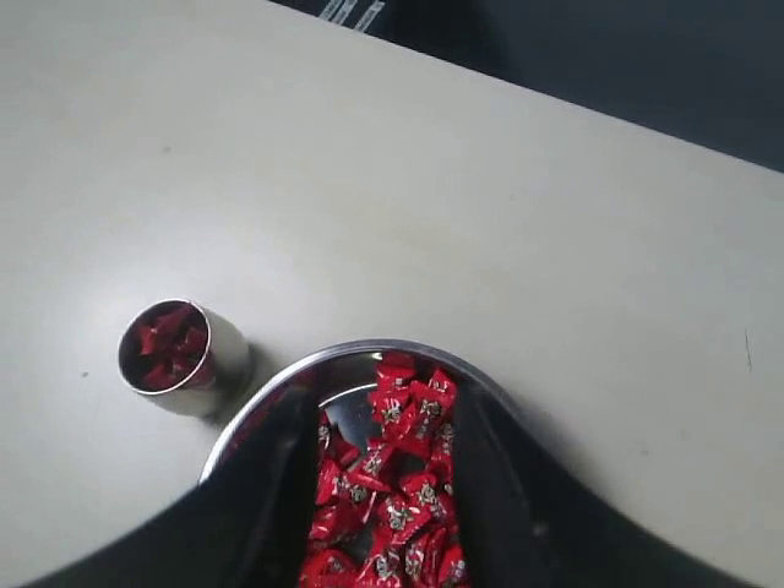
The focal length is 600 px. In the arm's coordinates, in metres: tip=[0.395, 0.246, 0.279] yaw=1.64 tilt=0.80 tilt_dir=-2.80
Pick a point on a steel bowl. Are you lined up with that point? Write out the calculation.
Steel bowl: at (357, 350)
Where the gripper would land, going straight down: (505, 501)
Offset right in the image ≈ -0.091 m
Offset up in the image ≈ 0.093 m
Image right, in the arm's axes = (cos(yaw), sin(yaw)) = (cos(1.64), sin(1.64)) = (-0.069, 0.998)
Image up, in the arm's axes = (-sin(yaw), cos(yaw)) = (-0.998, -0.069)
Move = offset right × image right + offset up × image up = -0.091 × (-0.069, 0.998) + 0.093 × (-0.998, -0.069) = (-0.087, -0.097) m
Goal = tip + move = (0.395, 0.246) + (-0.087, -0.097) = (0.308, 0.149) m
Length of the move = √((-0.087)² + (-0.097)²) = 0.130 m
Lined up (within 0.02 m)? 0.130 ≥ 0.02, so no
